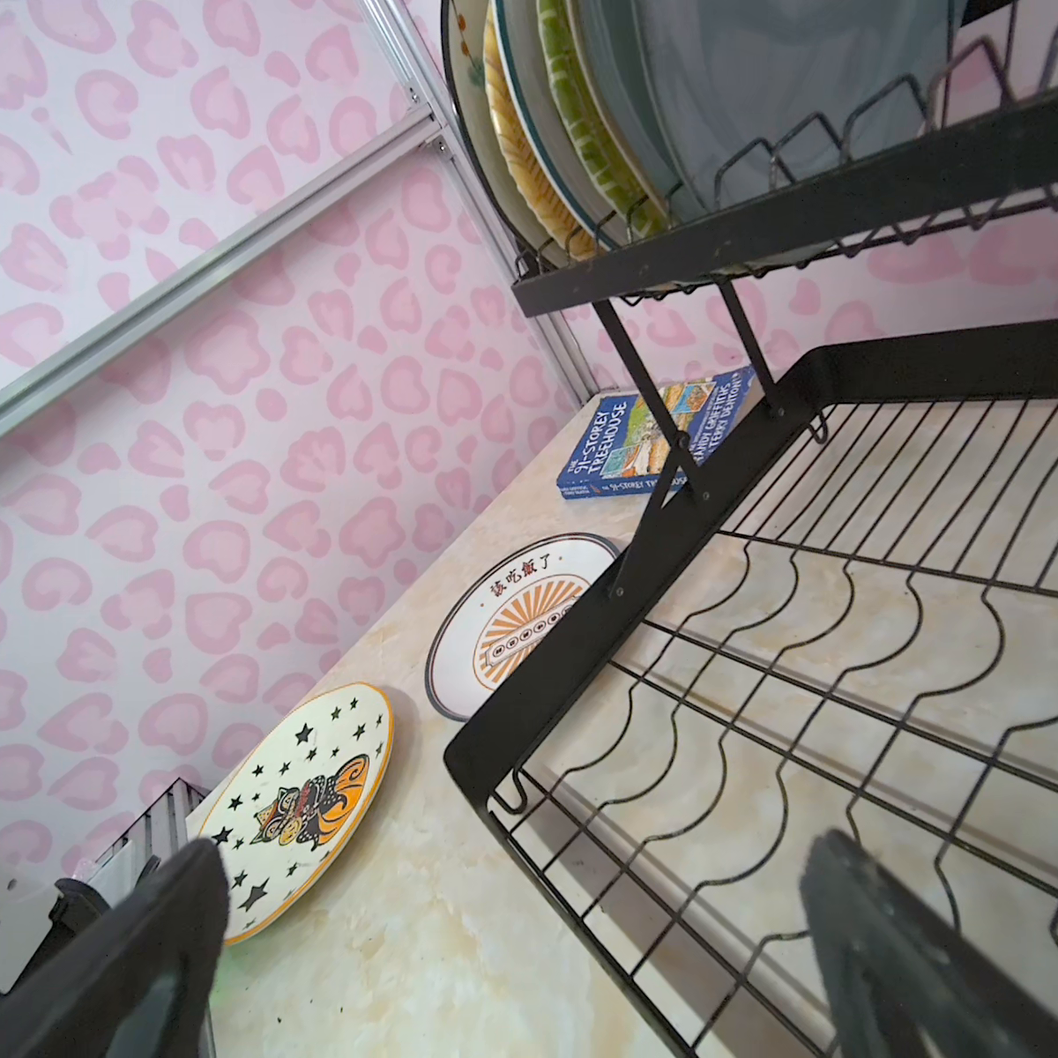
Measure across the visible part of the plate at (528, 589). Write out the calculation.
True size ≈ 19.7 cm
Edge pixels: (429, 697), (579, 533)
Size in pixels = √((579 - 429)² + (697 - 533)²) = 222 px
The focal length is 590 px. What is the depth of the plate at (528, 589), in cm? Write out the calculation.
Depth = focal length × true size / size in pixels = 590 × 19.7 / 222 = 52.4 cm
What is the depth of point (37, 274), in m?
0.585
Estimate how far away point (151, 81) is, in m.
0.612
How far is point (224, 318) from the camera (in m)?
0.672
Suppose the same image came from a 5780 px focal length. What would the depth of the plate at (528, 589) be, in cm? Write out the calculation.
Depth = focal length × true size / size in pixels = 5780 × 19.7 / 222 = 512.9 cm
